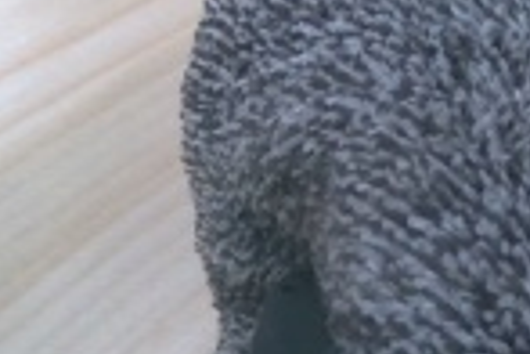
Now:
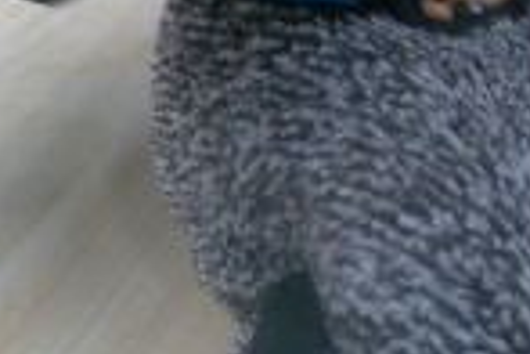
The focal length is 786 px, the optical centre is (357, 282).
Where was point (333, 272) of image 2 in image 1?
moved
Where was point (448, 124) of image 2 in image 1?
moved
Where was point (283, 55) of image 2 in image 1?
moved
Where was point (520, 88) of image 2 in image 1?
moved
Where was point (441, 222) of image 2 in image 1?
moved
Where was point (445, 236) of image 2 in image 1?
moved
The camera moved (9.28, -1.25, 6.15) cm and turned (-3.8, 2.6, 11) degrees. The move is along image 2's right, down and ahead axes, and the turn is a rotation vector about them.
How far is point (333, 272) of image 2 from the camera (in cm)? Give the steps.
Same point in image 1: it moved, so can't triangulate
Depth ≈ 7.9 cm
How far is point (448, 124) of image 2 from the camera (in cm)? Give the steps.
Same point in image 1: it moved, so can't triangulate
Depth ≈ 8.3 cm
